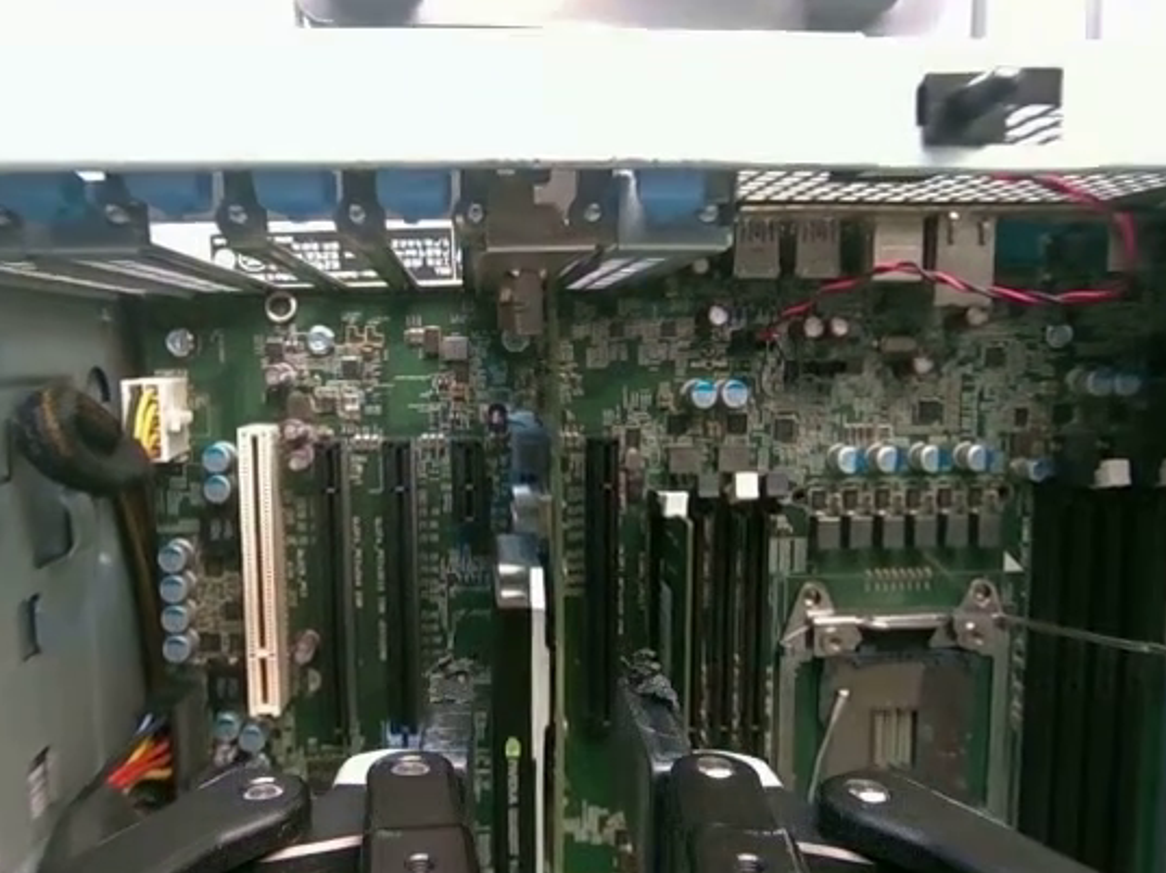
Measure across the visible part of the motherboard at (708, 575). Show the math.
Actual size ≈ 27.2 cm
Endpoints: (167, 640), (1032, 537)
Size in pixels = sqrt((1032 - 167)^2 + (640 - 537)^2) = 871 px
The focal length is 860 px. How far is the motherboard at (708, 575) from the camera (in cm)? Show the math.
Distance = focal length * actual size / size in pixels = 860 * 27.2 / 871 = 26.9 cm
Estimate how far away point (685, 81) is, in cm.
10.7
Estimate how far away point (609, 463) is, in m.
0.258
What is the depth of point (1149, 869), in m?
0.279
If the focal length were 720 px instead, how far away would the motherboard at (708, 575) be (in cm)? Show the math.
Distance = focal length * actual size / size in pixels = 720 * 27.2 / 871 = 22.5 cm
